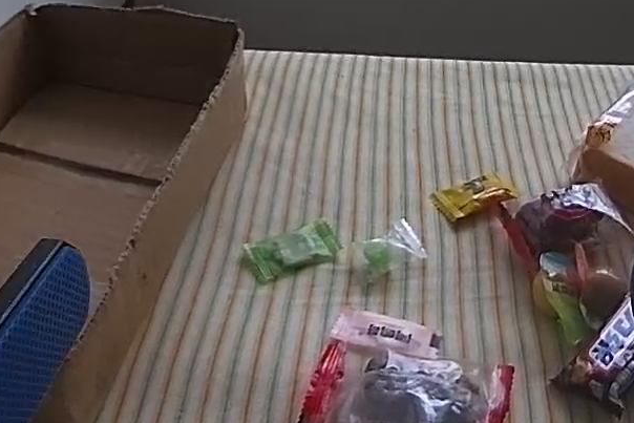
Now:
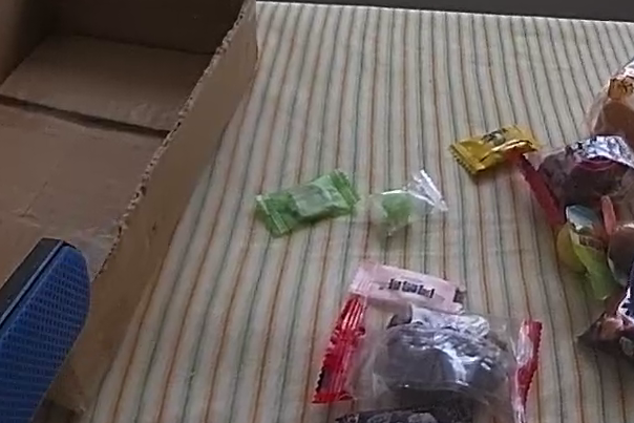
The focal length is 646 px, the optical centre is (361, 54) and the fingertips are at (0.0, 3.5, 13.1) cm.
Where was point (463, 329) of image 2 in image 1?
[435, 374]
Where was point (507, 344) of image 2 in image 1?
[479, 388]
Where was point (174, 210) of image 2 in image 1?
[164, 259]
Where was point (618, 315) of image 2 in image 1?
[589, 358]
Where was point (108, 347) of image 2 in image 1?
[101, 388]
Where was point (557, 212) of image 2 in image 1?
[532, 259]
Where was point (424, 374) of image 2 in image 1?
[397, 416]
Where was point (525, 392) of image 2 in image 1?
out of view
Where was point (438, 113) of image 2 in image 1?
[420, 162]
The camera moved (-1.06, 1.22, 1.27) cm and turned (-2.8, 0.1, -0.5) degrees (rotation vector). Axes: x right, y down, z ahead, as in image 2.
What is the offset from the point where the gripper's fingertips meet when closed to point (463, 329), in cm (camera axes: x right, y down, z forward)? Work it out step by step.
In image 1: (435, 374)
Lens distortion: large, but it mostly cancels out here
Without the rotation = (435, 374) rotated by (2.8, -0.1, 0.5) degrees = (430, 336)
Disparity in x = 430 - 463 = -33 px
Pixels from centre = 430 - 361 = 69 px
Depth = (focal length * move right - pixels from centre * move ahead) / disparity = (646 * (-1.06) - 69 * 1.27) / (-33) = (-684.76 - 87.63) / (-33) = -772.39 / (-33) = 23.4 cm
Right of the camera: about 4.0 cm
Down from the camera: about 10.7 cm
From the fingertips = (right, down, depth) - fingertips = (4.0, 10.7, 23.4) - (0.0, 3.5, 13.1) = (4.0, 7.2, 10.3) cm
Between the fingers? no
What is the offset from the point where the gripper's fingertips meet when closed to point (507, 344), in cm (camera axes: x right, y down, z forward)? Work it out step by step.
In image 1: (479, 388)
Lens distortion: large, but it mostly cancels out here
Without the rotation = (479, 388) rotated by (2.8, -0.1, 0.5) degrees = (472, 350)
Disparity in x = 472 - 507 = -35 px
Pixels from centre = 472 - 361 = 111 px
Depth = (focal length * move right - pixels from centre * move ahead) / disparity = (646 * (-1.06) - 111 * 1.27) / (-35) = (-684.76 - 140.97) / (-35) = -825.73 / (-35) = 23.6 cm
Right of the camera: about 5.8 cm
Down from the camera: about 11.6 cm
From the fingertips = (right, down, depth) - fingertips = (5.8, 11.6, 23.6) - (0.0, 3.5, 13.1) = (5.8, 8.1, 10.5) cm
Between the fingers? no
